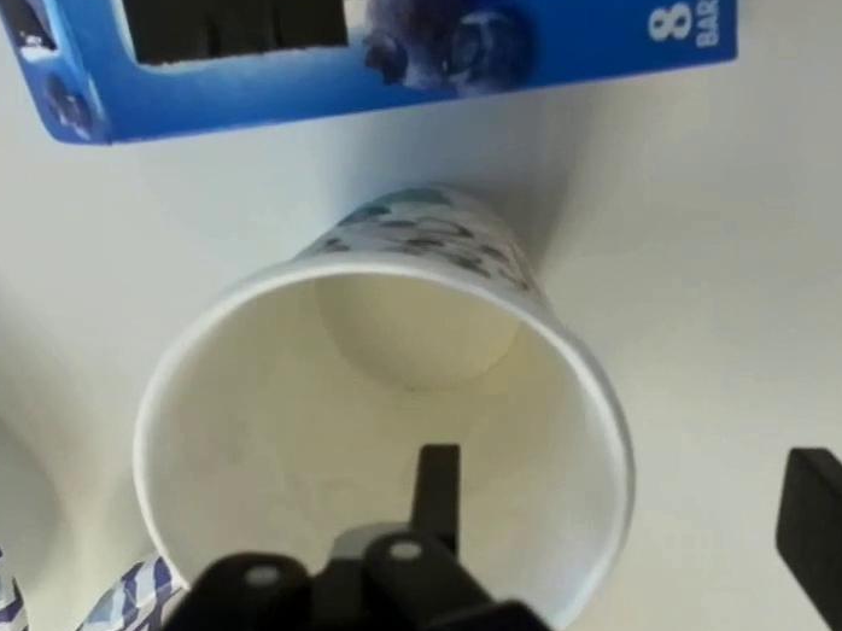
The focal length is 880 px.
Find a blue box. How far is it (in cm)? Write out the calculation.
Pixel: (452, 34)
Edge pixels: (18, 56), (734, 56)
Size in the image = 734 - 18 = 716 px
True size ≈ 16.1 cm
Depth = focal length × true size / size in the image = 880 × 16.1 / 716 = 19.8 cm
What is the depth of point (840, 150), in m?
0.239
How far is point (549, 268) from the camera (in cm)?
25.6
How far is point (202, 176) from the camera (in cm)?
24.7
